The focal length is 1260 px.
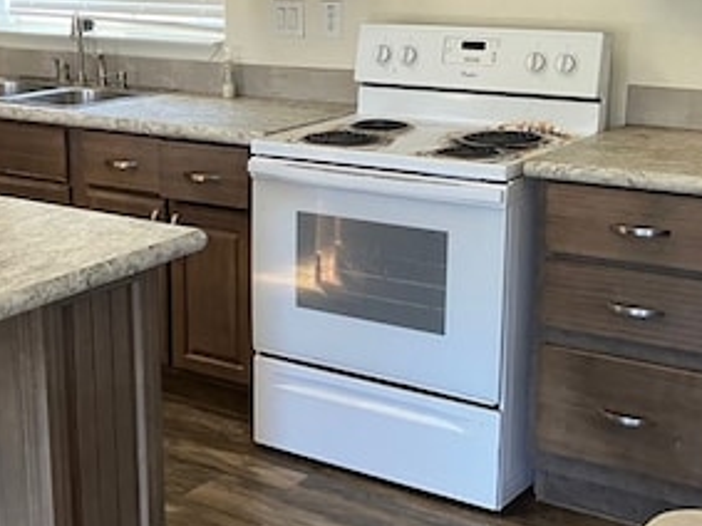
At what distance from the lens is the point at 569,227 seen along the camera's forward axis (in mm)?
2998

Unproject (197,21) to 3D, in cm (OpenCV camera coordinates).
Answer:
(-53, -83, 427)

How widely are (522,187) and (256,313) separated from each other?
0.82 meters

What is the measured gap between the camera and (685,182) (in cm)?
282

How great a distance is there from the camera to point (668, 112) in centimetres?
343

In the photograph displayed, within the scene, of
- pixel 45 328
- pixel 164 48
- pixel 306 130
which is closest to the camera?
pixel 45 328

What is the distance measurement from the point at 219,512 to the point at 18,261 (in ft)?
4.55

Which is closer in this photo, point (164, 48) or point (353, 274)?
point (353, 274)

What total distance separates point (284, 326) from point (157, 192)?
0.64 meters

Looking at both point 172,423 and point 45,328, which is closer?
point 45,328

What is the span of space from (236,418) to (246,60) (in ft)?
3.91

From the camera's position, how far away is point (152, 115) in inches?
147

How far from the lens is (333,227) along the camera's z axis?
3219mm

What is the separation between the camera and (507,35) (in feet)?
11.5

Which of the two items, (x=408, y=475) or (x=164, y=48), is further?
(x=164, y=48)

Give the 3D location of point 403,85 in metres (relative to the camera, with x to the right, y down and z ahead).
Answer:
(0.15, -0.51, 3.68)

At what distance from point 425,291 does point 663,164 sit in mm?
625

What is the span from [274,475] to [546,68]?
1307mm

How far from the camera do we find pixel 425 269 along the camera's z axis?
3.12m

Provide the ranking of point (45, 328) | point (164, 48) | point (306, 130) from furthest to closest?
point (164, 48)
point (306, 130)
point (45, 328)

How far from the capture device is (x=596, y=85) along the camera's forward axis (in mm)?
3382

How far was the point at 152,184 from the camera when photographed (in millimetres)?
3702

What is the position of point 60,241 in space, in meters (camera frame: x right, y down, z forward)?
(-0.48, -0.03, 2.06)
